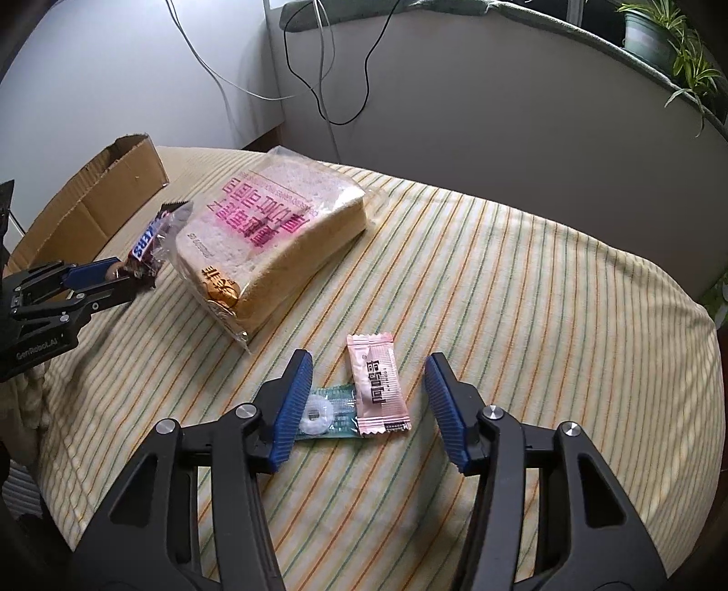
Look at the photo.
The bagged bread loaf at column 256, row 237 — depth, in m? Looks like 0.137 metres.
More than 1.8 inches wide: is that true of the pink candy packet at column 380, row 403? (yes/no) no
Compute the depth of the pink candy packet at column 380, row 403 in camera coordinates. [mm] It's about 112 millimetres away.
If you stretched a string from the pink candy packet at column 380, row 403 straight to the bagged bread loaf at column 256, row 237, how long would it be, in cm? Best guess: 10.1 centimetres.
